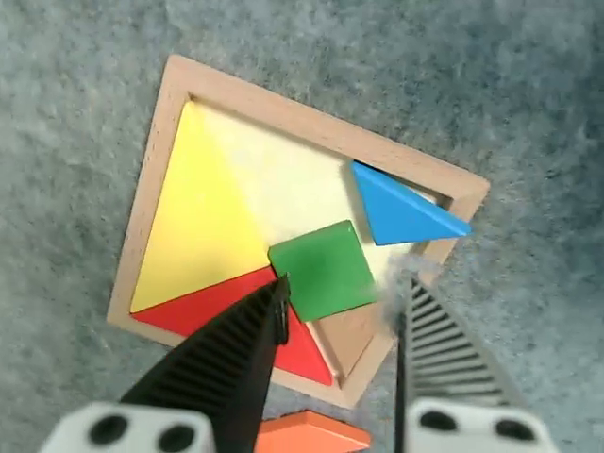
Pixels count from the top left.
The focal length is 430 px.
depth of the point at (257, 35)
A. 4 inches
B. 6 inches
B. 6 inches
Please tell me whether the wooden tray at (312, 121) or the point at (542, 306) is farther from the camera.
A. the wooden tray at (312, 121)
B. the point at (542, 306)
B. the point at (542, 306)
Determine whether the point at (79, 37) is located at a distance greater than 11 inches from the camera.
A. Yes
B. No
B. No
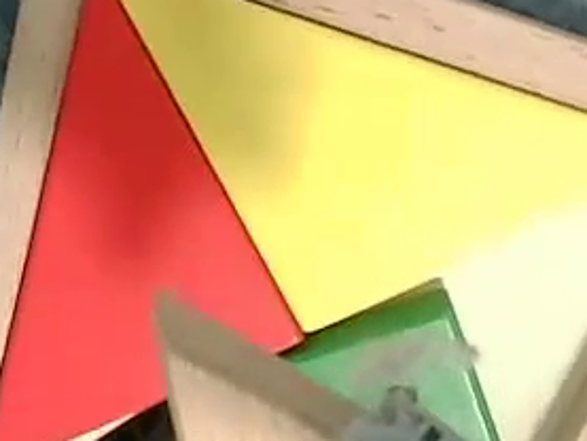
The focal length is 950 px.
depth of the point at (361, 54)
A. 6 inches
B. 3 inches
A. 6 inches
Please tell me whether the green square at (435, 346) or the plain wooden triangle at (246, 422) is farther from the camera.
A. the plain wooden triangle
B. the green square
B. the green square
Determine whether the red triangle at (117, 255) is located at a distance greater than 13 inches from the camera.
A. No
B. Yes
A. No
